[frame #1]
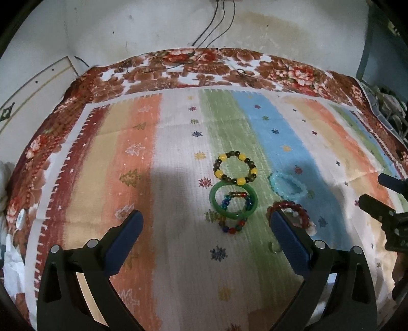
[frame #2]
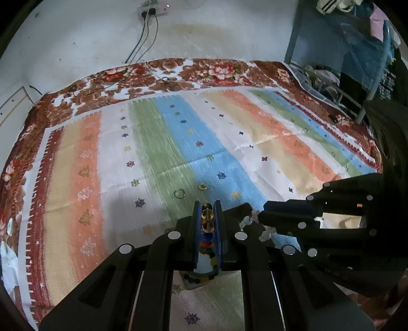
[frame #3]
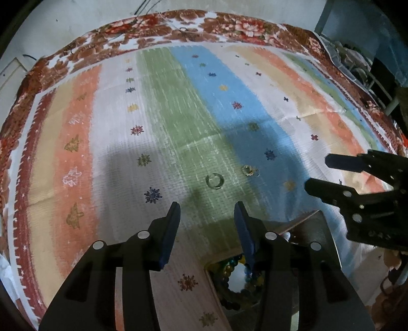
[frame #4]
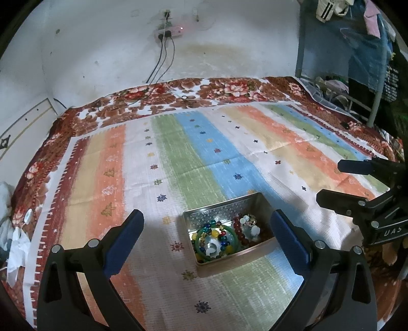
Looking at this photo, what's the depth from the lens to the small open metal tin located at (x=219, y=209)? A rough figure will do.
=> About 252 mm.
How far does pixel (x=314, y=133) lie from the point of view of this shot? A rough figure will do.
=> I'd estimate 588 mm.
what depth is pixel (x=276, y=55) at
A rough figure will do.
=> Estimated at 1003 mm.
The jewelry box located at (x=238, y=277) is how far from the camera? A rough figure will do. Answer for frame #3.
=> Roughly 153 mm from the viewpoint.
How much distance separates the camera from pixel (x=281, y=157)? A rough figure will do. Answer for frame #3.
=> Maybe 241 mm.
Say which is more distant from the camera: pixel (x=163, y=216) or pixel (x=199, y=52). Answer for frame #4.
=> Pixel (x=199, y=52) is the more distant one.
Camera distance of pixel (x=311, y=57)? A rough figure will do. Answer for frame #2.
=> 1051 mm.
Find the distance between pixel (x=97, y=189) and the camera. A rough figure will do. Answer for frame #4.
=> Roughly 334 mm from the viewpoint.
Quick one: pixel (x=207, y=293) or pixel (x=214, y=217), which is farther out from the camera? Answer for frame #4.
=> Looks like pixel (x=214, y=217).
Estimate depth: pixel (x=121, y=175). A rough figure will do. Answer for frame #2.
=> 326 mm or so.
